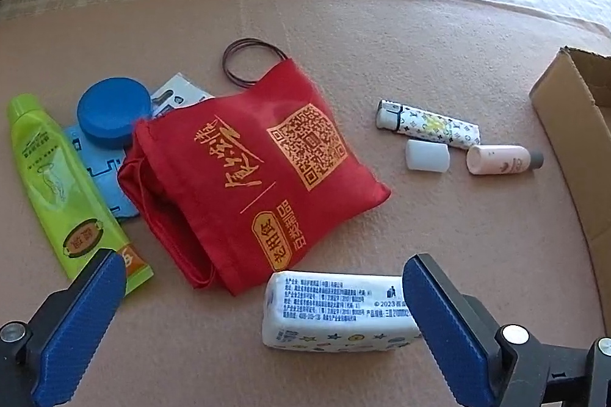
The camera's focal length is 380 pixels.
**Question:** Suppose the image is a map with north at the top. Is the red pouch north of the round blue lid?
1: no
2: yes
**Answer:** 1

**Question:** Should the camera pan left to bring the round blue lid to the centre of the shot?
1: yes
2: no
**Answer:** 1

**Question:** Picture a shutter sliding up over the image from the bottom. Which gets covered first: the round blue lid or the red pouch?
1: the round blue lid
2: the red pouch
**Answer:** 2

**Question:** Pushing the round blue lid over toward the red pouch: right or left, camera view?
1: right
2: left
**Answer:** 1

